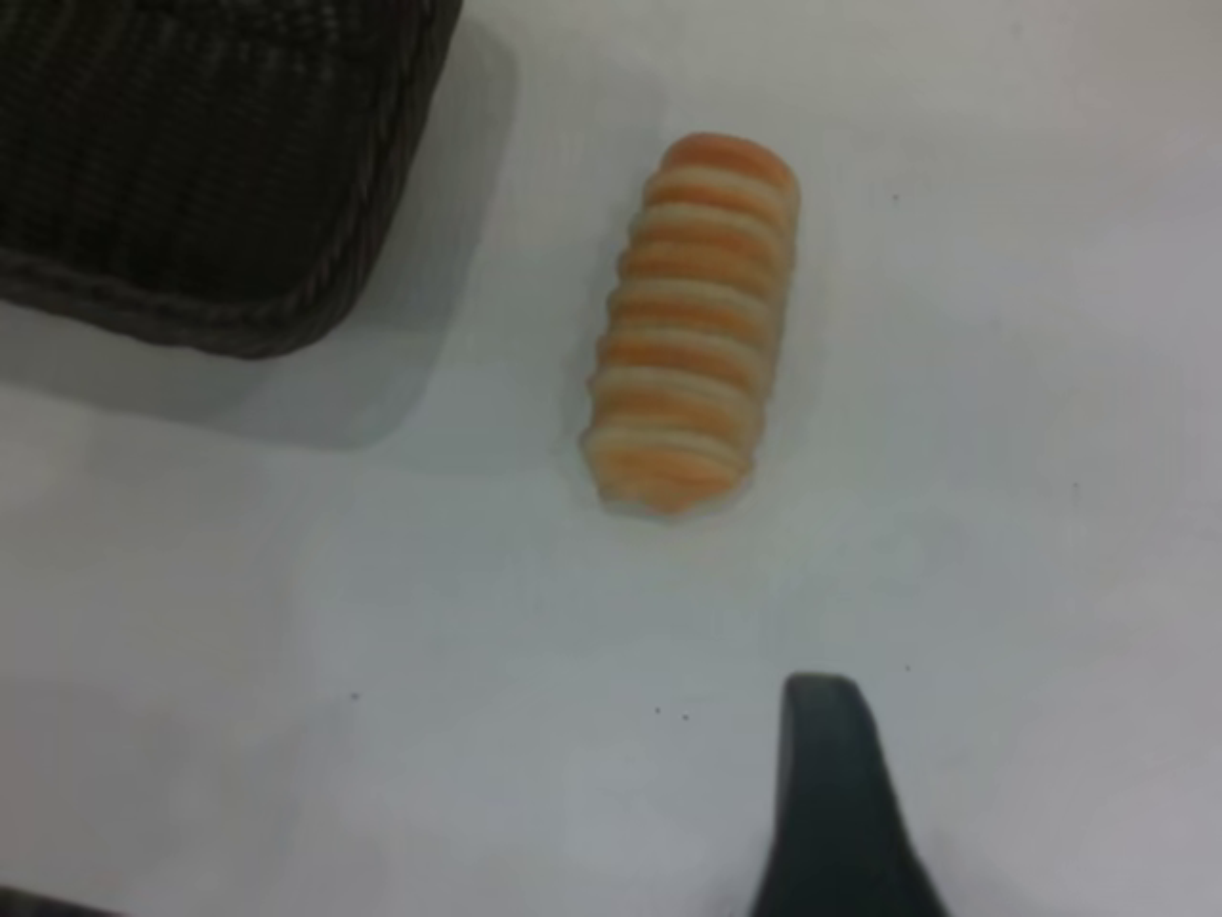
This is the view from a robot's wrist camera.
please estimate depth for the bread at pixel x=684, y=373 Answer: roughly 395 millimetres
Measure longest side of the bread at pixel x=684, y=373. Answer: roughly 142 millimetres
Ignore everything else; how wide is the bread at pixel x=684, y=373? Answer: roughly 62 millimetres
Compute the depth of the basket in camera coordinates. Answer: roughly 470 millimetres
